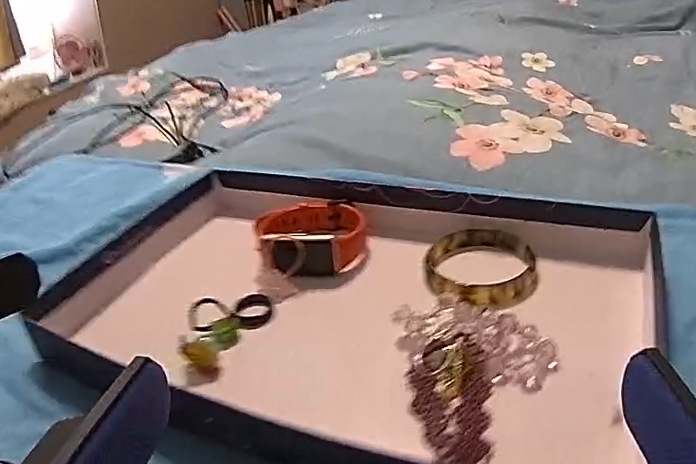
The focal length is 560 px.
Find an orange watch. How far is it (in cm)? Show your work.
Location: (316, 238)
Edges: (257, 238), (366, 238)
Size in the image = 366 - 257 = 109 px
Actual size ≈ 6.2 cm
Distance = focal length * actual size / size in the image = 560 * 6.2 / 109 = 31.9 cm
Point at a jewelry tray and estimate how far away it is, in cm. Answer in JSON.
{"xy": [310, 391], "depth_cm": 23.5}
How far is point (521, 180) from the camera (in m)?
0.542
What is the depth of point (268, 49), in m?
1.283
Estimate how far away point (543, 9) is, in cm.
140.8
